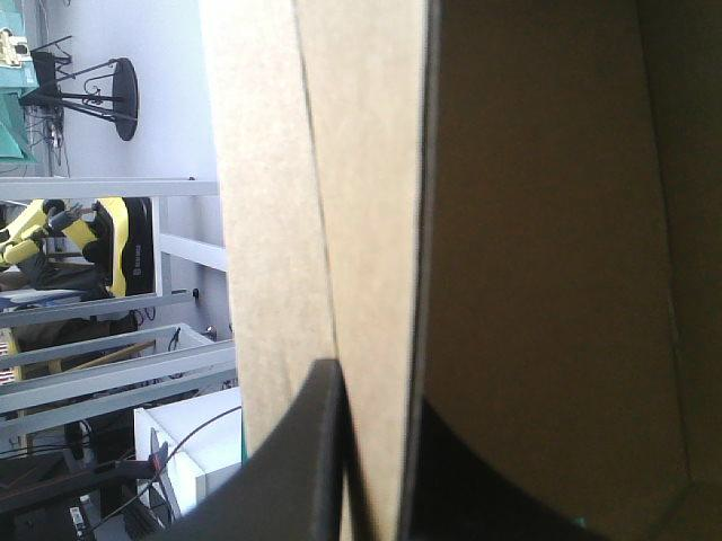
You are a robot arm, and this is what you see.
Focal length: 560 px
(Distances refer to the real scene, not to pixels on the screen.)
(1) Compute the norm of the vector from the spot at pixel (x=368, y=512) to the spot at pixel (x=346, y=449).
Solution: 1.0 cm.
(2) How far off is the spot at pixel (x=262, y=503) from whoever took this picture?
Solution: 6.5 cm.
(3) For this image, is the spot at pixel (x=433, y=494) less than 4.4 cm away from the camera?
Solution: No.
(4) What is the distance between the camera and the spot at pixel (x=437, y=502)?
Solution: 6.5 cm.
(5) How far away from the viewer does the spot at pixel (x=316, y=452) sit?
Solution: 7.7 cm.
